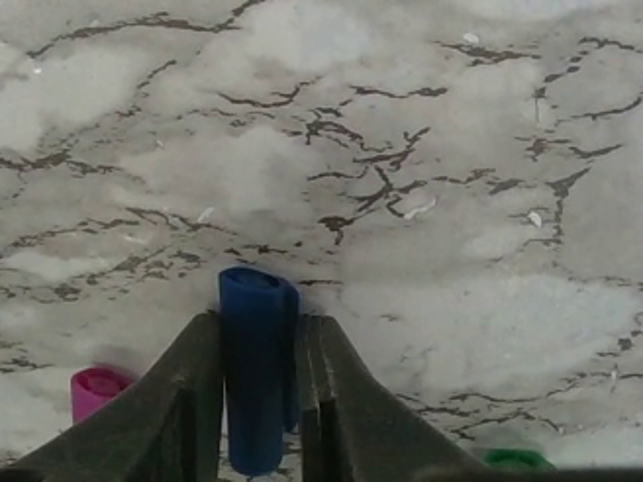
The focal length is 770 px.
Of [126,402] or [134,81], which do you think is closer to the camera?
[126,402]

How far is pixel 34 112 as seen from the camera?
0.14 metres

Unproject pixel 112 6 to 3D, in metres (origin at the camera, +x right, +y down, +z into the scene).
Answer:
(-0.036, -0.040, 0.131)

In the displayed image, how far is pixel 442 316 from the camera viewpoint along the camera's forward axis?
15.0cm

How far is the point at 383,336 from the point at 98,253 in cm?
5.7

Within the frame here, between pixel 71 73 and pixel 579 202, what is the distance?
9.4 centimetres

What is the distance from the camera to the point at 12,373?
6.14 inches

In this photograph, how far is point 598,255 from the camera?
14.5cm

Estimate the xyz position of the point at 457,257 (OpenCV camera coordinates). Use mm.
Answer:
(25, 3, 146)

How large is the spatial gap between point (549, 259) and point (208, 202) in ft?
0.21

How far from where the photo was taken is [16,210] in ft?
0.47

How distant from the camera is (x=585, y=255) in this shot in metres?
0.14

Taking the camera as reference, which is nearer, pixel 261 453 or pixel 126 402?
pixel 126 402

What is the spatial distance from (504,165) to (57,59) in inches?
3.22

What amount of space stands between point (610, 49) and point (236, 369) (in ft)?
0.29

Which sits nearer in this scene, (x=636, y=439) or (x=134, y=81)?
(x=134, y=81)

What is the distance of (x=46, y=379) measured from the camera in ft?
0.51

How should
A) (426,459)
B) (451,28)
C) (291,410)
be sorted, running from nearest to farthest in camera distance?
(426,459) < (451,28) < (291,410)

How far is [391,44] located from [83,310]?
0.08 meters

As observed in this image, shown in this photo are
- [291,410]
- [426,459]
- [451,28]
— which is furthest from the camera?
[291,410]

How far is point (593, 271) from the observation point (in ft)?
0.48

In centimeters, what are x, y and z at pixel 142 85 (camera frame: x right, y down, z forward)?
(-3.2, -2.8, 13.6)

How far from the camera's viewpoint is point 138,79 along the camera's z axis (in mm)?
136
